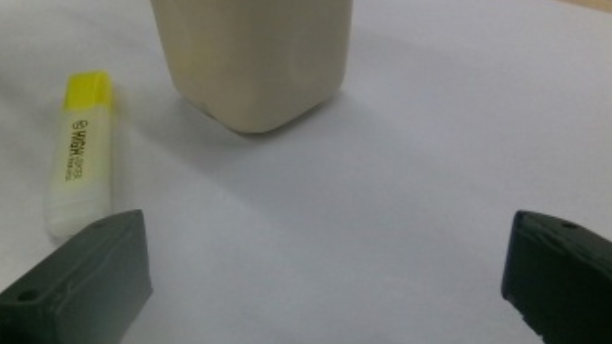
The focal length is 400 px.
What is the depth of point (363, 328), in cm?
13.4
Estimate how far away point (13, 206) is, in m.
0.176
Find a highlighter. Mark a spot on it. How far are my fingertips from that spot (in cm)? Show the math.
Where the fingertips would meet: at (319, 230), depth ≈ 11.2 cm
Highlighter: at (79, 199), depth ≈ 15.9 cm
Forward = object depth - fingertip depth = 15.9 - 11.2 = 4.7 cm
Right of the fingertips ≈ -9.3 cm
Down from the fingertips ≈ -0.9 cm
Straight-line distance = √(forward² + right² + down²) = √(4.7² + (-9.3)² + (-0.9)²) = 10.5 cm
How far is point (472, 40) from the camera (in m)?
0.276
